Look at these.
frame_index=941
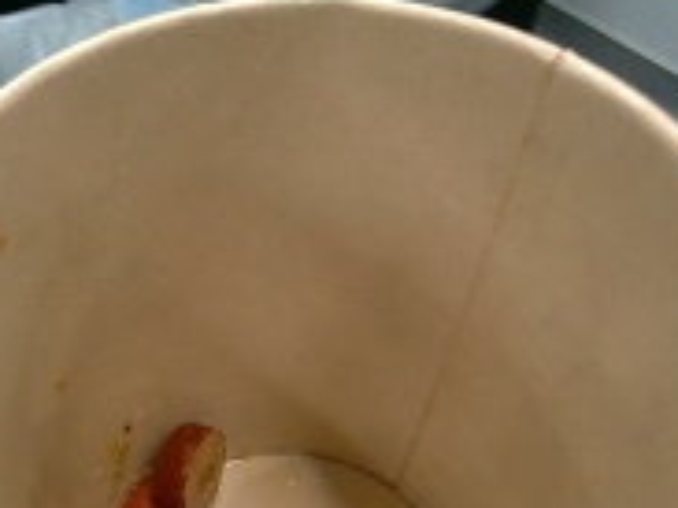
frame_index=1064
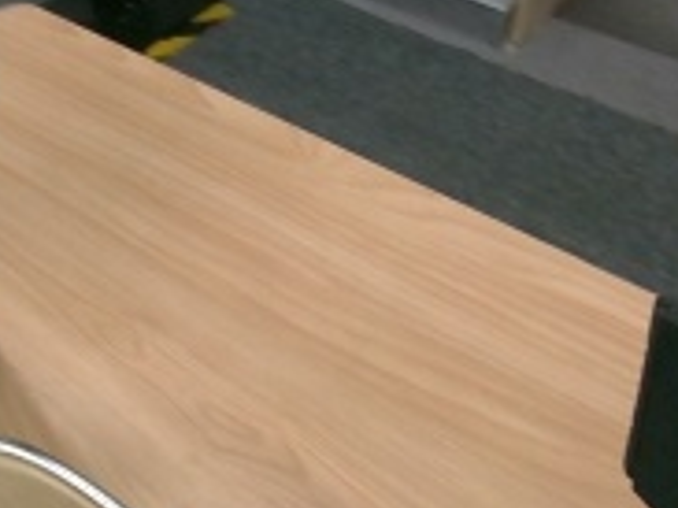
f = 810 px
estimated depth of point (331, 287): 16.7 inches
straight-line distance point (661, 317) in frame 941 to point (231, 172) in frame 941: 2.3 inches
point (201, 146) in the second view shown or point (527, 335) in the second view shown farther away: Point (201, 146) in the second view shown
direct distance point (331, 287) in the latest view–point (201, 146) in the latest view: 5.3 inches
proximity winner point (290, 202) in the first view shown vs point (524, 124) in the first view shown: Point (524, 124) in the first view shown
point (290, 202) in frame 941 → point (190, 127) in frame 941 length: 1.0 inches
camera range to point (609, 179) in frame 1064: 54.0 inches
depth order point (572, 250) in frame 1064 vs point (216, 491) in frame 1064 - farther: Point (572, 250) in frame 1064
